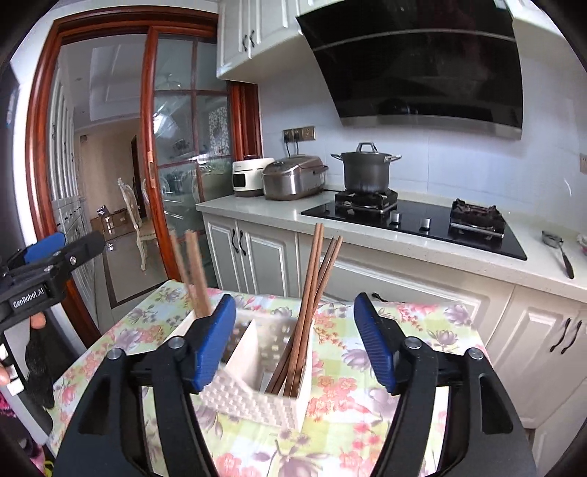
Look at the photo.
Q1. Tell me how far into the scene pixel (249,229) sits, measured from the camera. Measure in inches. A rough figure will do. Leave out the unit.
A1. 40

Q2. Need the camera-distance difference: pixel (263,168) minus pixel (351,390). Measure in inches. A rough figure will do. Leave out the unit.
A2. 34

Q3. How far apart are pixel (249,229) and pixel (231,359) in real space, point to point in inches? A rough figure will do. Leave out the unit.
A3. 34

